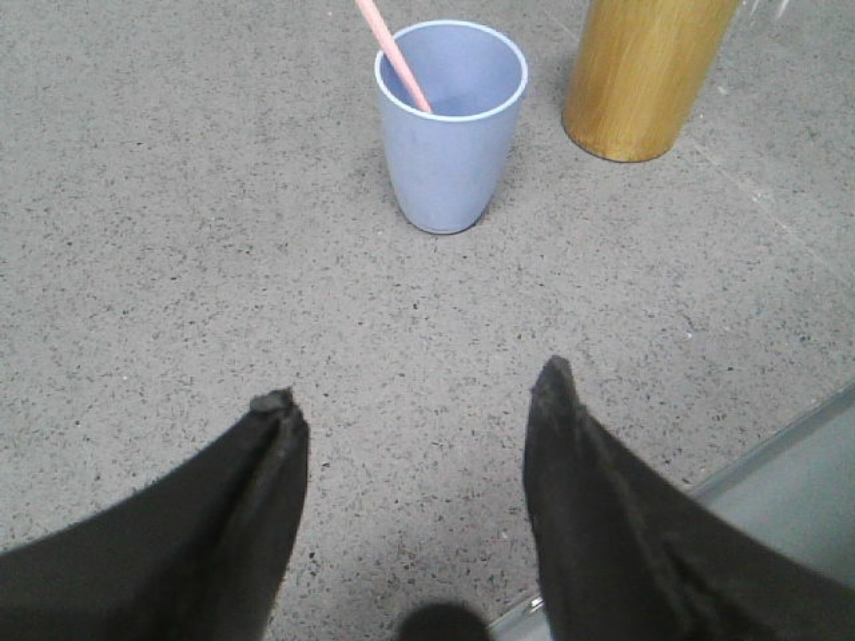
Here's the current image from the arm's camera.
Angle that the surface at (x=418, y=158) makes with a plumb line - 7 degrees
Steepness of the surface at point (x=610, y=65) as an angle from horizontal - 89 degrees
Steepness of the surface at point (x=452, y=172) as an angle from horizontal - 82 degrees
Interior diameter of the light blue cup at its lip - 0.07 m
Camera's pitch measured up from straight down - 32 degrees
